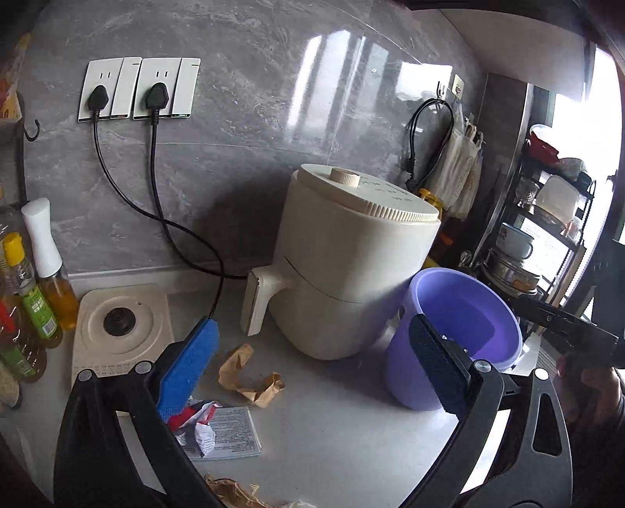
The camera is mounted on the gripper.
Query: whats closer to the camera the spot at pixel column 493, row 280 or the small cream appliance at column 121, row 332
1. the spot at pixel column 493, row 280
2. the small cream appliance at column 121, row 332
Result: 2. the small cream appliance at column 121, row 332
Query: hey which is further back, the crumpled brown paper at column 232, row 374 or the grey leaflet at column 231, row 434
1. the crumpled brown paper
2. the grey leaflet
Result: 1. the crumpled brown paper
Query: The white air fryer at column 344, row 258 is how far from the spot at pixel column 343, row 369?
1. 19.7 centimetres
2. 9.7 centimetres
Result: 1. 19.7 centimetres
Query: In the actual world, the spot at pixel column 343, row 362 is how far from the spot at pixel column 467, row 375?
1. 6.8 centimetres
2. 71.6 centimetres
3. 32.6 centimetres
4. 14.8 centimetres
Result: 3. 32.6 centimetres
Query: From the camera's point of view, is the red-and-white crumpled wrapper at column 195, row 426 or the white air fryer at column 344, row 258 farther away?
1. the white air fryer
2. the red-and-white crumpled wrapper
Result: 1. the white air fryer
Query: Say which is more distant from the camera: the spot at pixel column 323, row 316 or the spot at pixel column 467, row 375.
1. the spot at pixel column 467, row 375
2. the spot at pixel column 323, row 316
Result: 2. the spot at pixel column 323, row 316
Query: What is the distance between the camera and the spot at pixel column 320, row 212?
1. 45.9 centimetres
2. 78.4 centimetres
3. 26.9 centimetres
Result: 3. 26.9 centimetres
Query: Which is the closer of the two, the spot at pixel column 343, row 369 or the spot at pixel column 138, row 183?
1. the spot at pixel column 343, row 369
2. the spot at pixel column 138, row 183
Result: 2. the spot at pixel column 138, row 183
